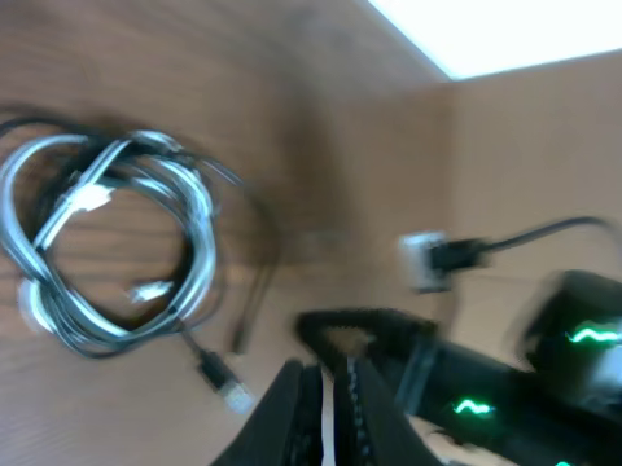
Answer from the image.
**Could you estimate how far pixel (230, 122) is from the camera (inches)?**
14.0 in.

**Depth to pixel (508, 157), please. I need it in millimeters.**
822 mm.

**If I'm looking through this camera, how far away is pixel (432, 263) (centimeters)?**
27.5 cm.

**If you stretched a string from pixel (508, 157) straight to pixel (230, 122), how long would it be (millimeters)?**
659 mm.

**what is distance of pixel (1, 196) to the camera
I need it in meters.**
0.224 m.

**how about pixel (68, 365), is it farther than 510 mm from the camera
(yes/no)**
No.

